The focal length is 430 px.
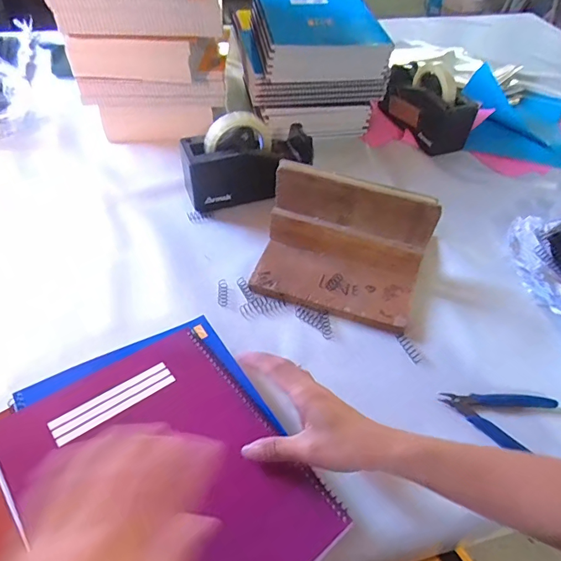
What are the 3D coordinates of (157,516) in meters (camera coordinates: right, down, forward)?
(-0.068, 0.131, 0.237)

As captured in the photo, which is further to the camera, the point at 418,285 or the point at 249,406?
the point at 418,285

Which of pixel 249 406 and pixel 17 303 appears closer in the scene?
pixel 249 406

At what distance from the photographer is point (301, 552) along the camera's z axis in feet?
1.034

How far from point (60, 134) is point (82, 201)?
208 mm

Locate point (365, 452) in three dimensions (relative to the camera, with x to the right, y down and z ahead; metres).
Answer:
(0.066, 0.134, 0.332)

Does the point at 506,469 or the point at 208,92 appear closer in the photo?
the point at 506,469

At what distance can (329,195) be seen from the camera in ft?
1.738

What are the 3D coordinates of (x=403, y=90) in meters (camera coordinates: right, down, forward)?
(0.232, -0.358, 0.804)

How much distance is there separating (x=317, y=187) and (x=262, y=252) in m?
0.117

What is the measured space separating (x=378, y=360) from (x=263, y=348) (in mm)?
134

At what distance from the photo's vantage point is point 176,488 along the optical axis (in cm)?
24.6

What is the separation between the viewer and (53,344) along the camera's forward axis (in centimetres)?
49.7

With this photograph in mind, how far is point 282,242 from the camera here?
0.580m

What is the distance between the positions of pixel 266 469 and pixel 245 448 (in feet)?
0.083

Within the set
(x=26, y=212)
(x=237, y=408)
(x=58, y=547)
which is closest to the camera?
(x=58, y=547)

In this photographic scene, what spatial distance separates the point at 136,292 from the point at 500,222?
0.556 m

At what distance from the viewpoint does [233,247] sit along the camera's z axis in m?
0.598

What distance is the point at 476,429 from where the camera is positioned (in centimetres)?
44.1

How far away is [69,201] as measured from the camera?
642mm

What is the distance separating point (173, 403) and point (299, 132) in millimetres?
442

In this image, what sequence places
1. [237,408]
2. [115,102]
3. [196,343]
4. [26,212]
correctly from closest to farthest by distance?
1. [237,408]
2. [196,343]
3. [26,212]
4. [115,102]

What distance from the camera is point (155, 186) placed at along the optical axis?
682 mm
